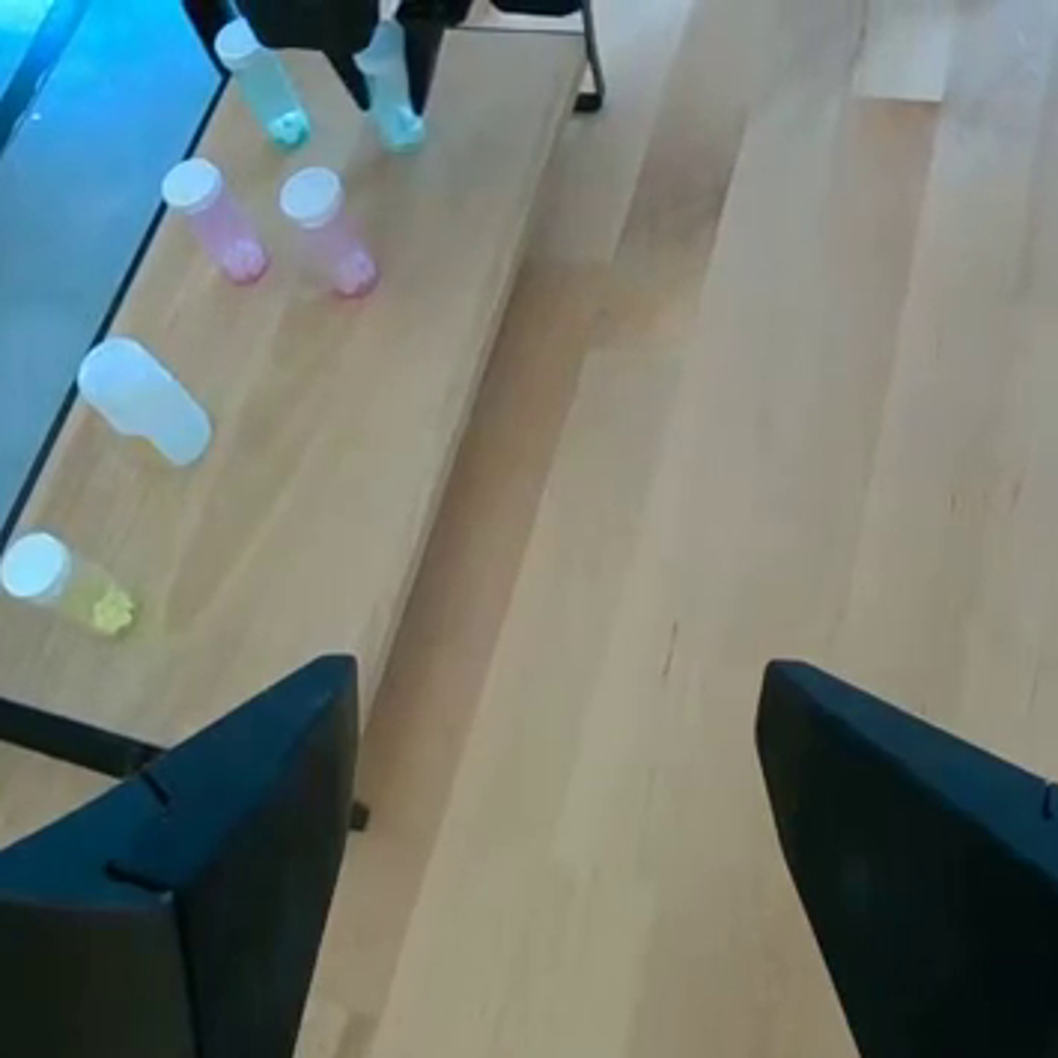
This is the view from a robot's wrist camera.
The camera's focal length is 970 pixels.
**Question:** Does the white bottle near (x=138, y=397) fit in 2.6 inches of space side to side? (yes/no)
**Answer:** Yes.

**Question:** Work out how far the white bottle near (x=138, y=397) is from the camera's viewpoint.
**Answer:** Around 15.8 inches.

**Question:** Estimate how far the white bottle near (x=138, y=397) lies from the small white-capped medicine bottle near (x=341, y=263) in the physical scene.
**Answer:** Around 4.3 inches.

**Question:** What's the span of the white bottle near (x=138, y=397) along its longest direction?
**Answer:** Around 2.6 inches.

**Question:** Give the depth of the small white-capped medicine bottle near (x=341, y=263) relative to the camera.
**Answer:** Around 17.1 inches.

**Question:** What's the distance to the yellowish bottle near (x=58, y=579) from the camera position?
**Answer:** Around 14.6 inches.

